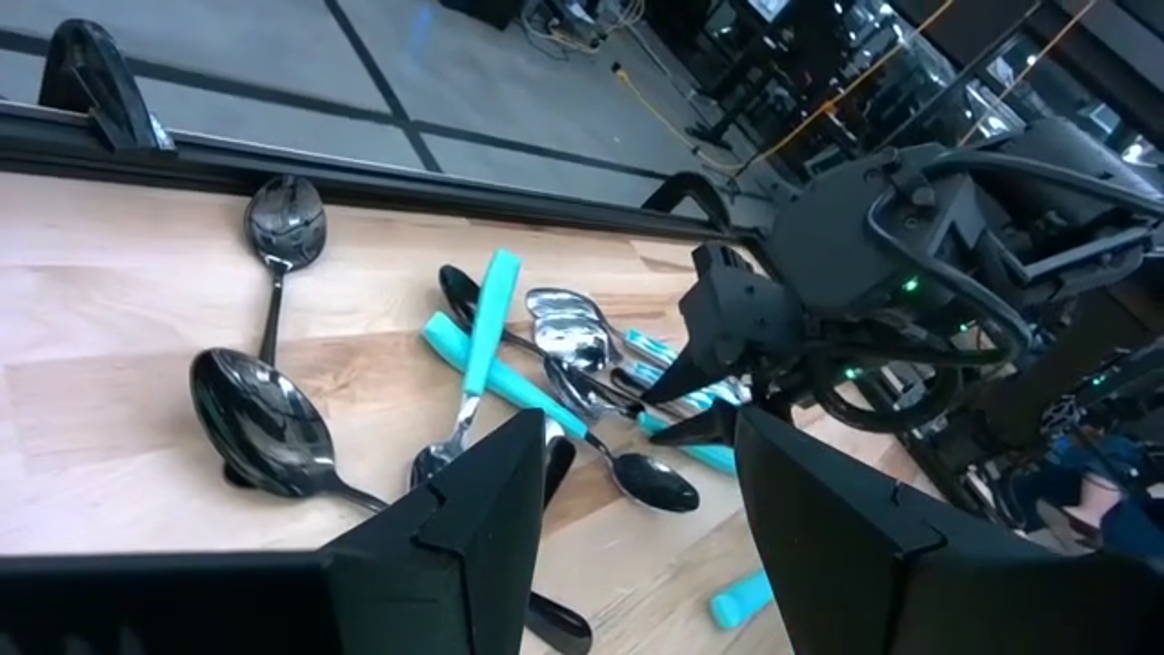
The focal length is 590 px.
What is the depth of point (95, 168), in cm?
25.7
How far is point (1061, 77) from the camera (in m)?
4.103
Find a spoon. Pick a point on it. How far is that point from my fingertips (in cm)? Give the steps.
Where the fingertips would meet: pixel (642, 436), depth ≈ 11.0 cm
Spoon: pixel (264, 426), depth ≈ 21.7 cm
Ahead = object depth - fingertip depth = 21.7 - 11.0 = 10.7 cm
Right of the fingertips ≈ -13.0 cm
Down from the fingertips ≈ 1.5 cm
Total distance = √(ahead² + right² + down²) = √(10.7² + (-13.0)² + 1.5²) = 16.9 cm
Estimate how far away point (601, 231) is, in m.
0.553
